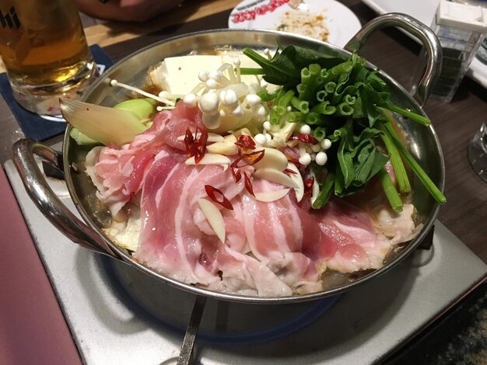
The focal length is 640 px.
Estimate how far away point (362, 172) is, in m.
0.406
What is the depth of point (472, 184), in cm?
53.3
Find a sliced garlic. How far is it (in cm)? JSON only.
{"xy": [209, 137], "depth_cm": 41.1}
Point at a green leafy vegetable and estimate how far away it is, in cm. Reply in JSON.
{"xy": [343, 119], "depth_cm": 41.9}
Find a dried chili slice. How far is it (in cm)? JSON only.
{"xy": [201, 145], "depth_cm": 40.1}
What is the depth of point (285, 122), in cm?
41.9
